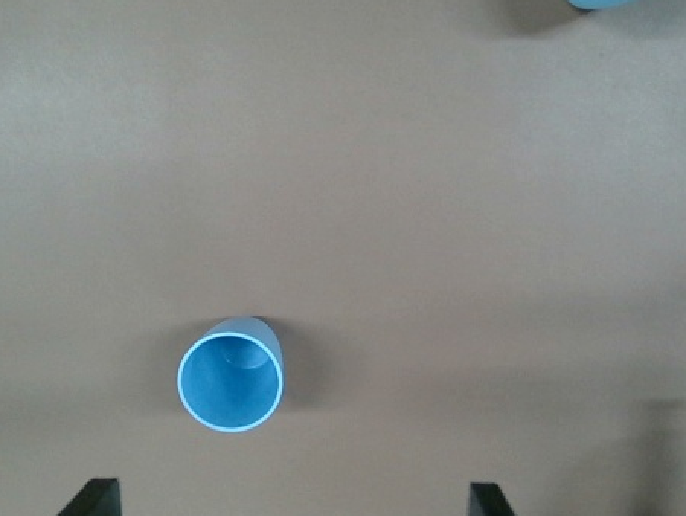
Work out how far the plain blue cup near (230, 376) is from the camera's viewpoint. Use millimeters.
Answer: 518 mm
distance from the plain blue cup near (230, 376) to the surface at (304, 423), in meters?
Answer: 0.092 m
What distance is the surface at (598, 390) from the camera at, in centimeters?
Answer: 56.4 cm
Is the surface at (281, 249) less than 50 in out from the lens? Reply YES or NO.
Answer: YES
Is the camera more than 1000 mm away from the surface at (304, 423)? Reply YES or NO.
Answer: NO
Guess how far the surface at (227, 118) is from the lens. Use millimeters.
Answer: 516 mm
